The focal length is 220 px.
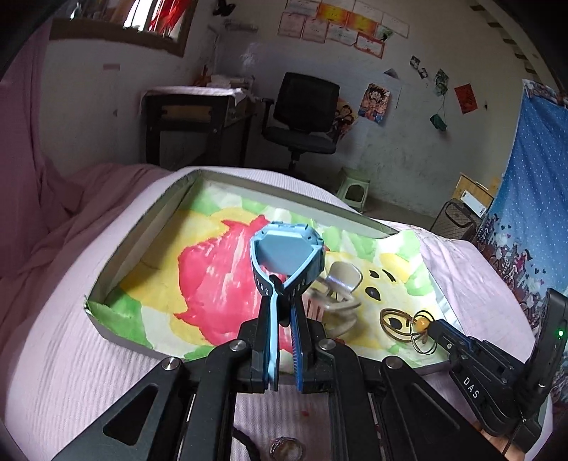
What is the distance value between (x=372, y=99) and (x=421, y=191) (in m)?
1.196

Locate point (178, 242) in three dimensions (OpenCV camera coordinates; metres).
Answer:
(-0.102, -0.005, 0.201)

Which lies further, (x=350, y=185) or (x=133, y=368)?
(x=350, y=185)

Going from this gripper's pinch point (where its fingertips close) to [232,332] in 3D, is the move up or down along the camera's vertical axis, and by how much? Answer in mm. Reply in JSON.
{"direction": "down", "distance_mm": 25}

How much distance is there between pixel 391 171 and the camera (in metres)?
1.980

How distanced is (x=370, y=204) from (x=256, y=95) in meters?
1.506

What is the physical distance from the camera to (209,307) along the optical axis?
6.16 inches

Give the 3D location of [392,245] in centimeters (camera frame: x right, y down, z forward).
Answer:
(18.7, -0.2, 33.4)

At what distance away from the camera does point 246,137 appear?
68.11 inches

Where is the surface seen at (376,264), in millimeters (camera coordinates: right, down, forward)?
(138, 24, 294)

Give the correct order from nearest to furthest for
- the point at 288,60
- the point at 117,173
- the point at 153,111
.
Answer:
the point at 117,173 < the point at 153,111 < the point at 288,60

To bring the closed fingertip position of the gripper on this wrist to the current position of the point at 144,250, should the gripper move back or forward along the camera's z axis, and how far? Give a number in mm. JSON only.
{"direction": "forward", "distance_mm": 39}

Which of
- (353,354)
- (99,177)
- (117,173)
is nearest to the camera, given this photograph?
(353,354)

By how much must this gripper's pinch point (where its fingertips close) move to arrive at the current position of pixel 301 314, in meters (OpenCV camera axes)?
(0.010, -0.003, -0.030)

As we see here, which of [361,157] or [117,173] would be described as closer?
[117,173]

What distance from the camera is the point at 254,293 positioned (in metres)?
0.186

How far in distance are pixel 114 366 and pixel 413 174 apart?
2.590 metres

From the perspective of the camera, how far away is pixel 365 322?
0.196 metres

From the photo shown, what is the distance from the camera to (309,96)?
1377 millimetres

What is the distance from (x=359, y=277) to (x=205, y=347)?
0.128 meters

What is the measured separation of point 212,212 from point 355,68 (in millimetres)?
2043

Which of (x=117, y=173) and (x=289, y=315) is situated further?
(x=117, y=173)

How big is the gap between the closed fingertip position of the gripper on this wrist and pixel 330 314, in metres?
0.041

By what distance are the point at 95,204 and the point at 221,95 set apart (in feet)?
1.874

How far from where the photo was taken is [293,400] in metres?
0.121

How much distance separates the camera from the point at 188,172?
0.846ft

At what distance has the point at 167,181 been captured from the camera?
35.2 cm
